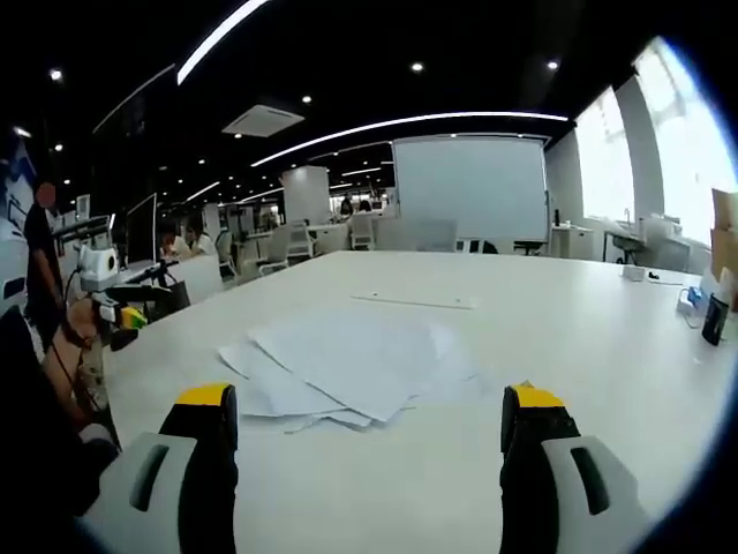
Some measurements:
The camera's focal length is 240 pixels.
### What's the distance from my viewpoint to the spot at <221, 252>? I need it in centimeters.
247.8

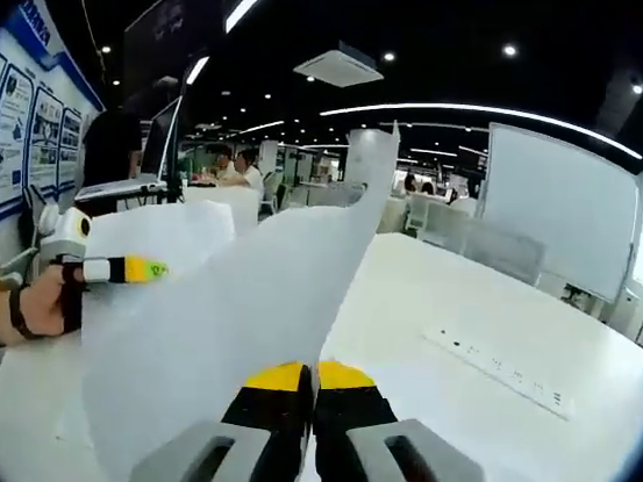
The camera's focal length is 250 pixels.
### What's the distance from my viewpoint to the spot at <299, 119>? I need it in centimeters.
491.8

